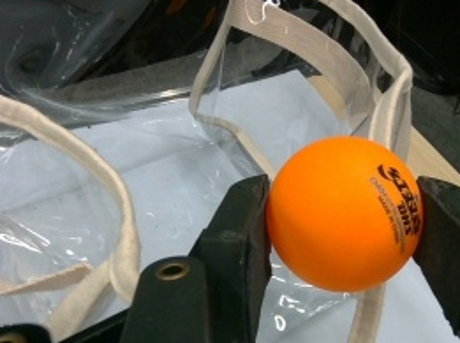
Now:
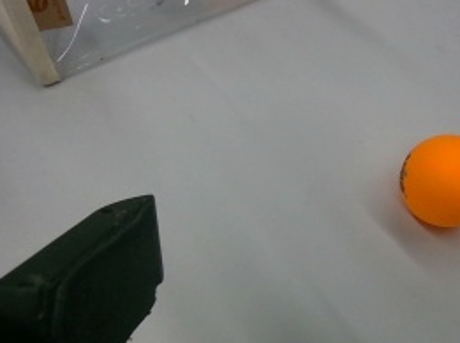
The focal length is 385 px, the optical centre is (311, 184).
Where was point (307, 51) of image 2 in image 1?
out of view
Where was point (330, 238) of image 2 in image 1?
out of view
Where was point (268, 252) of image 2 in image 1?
out of view
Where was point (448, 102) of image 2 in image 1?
out of view
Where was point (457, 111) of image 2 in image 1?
out of view
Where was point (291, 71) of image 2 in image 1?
out of view
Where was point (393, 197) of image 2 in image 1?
out of view
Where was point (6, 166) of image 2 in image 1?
out of view
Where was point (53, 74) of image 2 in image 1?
out of view
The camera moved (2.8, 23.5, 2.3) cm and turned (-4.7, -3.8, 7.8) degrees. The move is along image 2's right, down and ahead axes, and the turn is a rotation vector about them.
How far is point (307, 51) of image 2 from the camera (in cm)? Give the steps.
Match in image 1: out of view, so can't triangulate
Depth by eye ~ 23.7 cm
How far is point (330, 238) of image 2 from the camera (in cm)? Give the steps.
Match in image 1: out of view, so can't triangulate
Depth by eye ~ 17.1 cm
